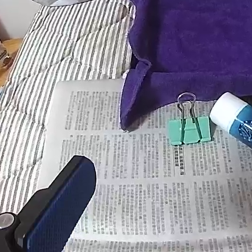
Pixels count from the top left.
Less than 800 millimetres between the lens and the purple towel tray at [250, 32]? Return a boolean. True
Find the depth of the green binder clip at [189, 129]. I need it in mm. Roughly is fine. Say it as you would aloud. Two hundred eighty-four millimetres.
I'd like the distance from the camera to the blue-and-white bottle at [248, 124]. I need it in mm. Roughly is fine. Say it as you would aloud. Two hundred fifty millimetres.
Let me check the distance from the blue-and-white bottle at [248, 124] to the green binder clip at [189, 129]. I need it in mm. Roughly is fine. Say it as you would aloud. Sixty millimetres.
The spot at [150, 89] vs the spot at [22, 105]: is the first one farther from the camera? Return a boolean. False
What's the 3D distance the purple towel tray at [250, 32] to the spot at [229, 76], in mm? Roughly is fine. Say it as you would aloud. One hundred nineteen millimetres.
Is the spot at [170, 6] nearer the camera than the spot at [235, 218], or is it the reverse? The spot at [235, 218].
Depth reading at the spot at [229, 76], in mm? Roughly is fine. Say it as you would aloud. Two hundred seventy-eight millimetres.
